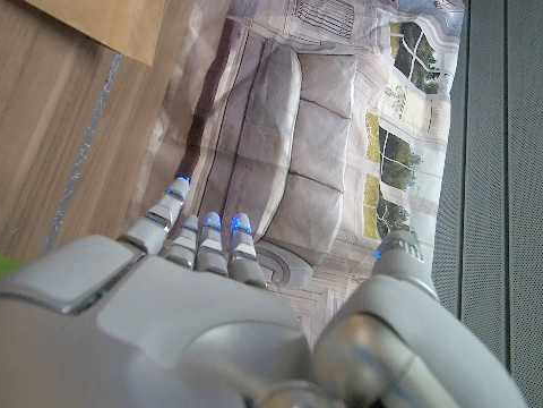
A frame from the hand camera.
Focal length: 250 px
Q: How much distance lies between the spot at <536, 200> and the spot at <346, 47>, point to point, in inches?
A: 45.4 in
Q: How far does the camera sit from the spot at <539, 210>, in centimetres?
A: 124.4 cm
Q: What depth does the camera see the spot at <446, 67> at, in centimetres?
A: 90.1 cm
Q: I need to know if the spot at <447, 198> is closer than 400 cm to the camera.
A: yes
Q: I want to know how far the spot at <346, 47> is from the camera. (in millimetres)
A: 728 mm
